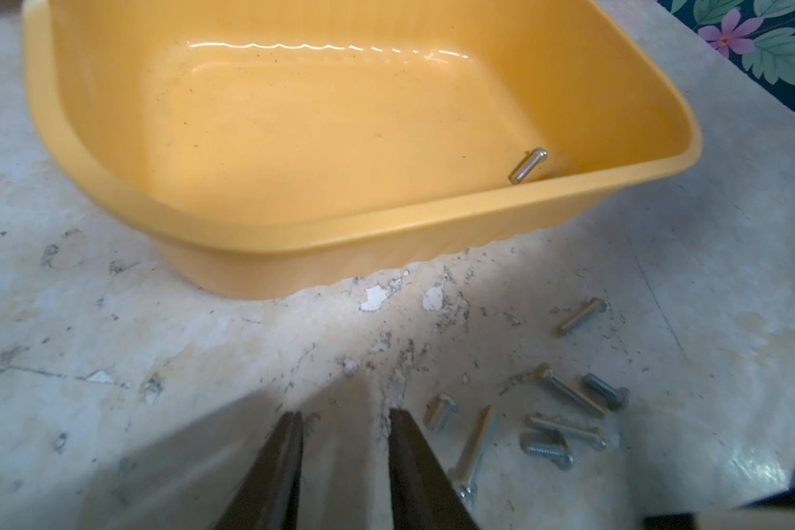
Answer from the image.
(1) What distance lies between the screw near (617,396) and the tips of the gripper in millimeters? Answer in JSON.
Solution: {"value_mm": 128}
